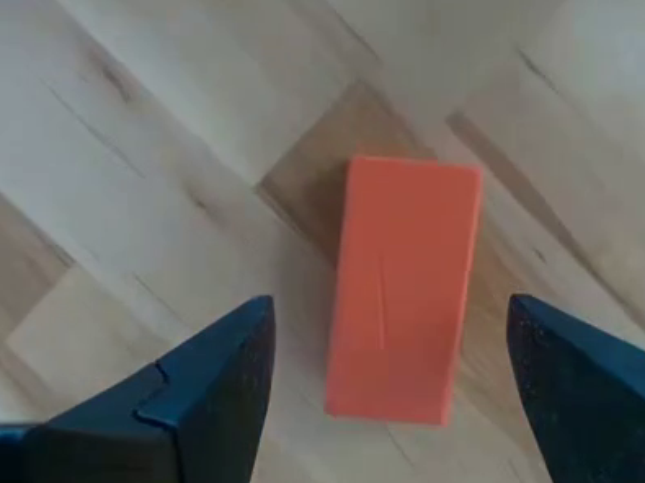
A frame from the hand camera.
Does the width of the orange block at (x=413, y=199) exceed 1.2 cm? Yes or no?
yes
